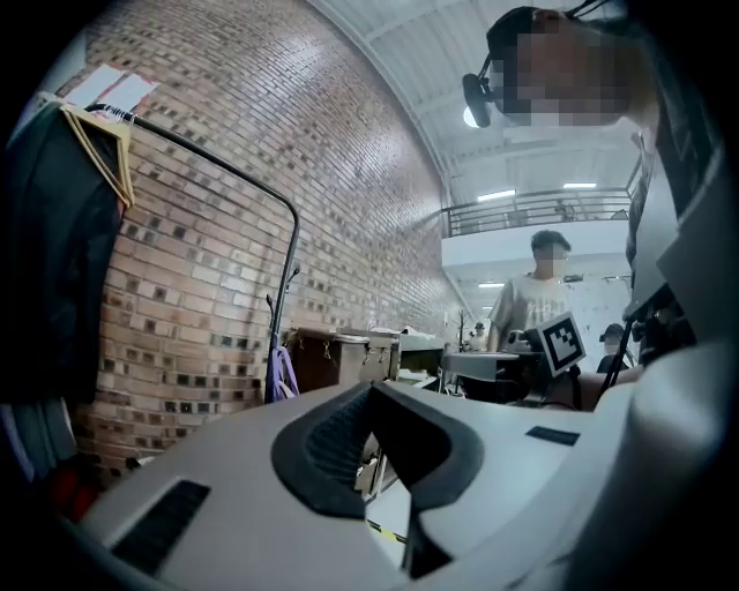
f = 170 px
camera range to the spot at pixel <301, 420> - 64 mm
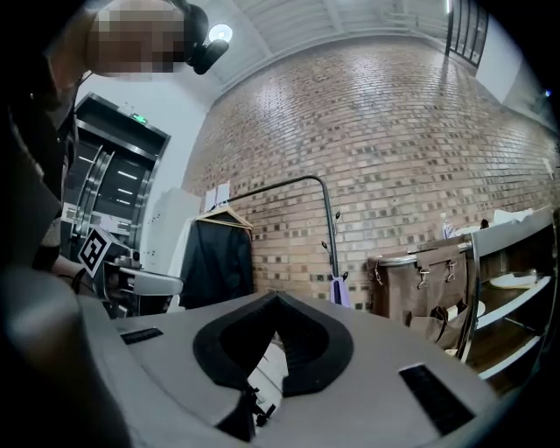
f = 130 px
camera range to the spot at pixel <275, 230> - 1036 mm
